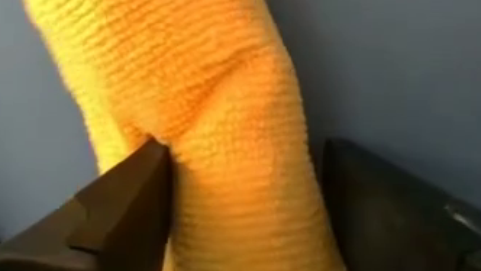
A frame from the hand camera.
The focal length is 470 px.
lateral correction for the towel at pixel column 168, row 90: left
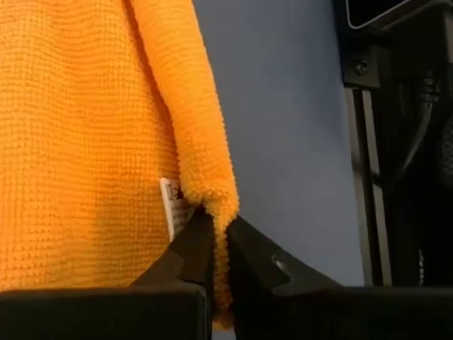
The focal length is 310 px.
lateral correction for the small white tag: left
